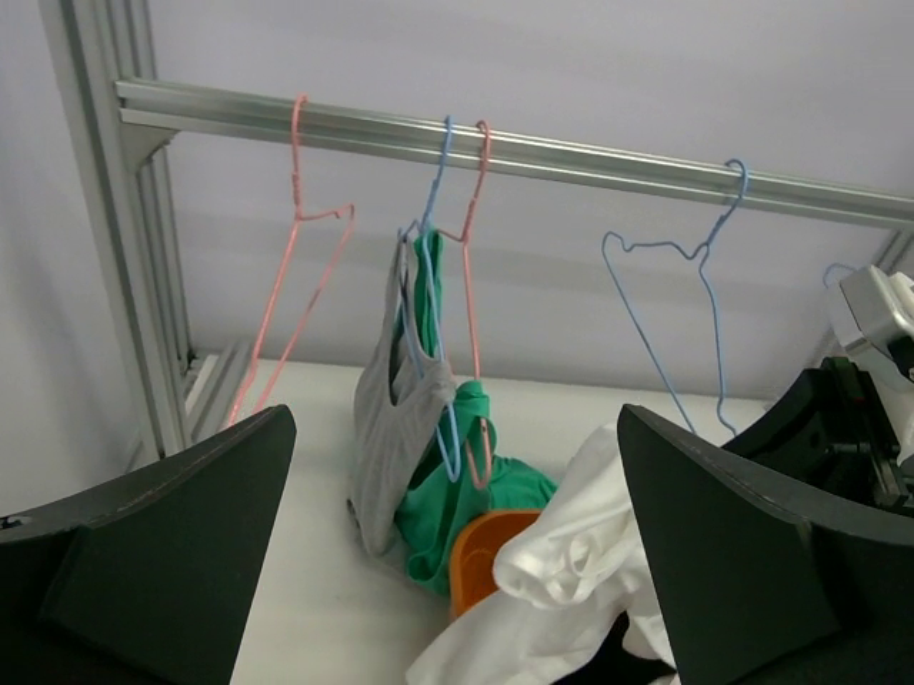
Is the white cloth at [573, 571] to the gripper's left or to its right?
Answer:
My answer: right.
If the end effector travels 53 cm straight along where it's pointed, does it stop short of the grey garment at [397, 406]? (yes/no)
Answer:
No
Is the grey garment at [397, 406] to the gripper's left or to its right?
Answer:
I'm going with left.
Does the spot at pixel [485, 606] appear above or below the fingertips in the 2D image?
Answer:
In the 2D image, the spot at pixel [485, 606] is below the fingertips.
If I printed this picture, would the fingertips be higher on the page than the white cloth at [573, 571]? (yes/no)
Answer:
Yes.
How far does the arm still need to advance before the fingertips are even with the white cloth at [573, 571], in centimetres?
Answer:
That'd be 1.7 cm.
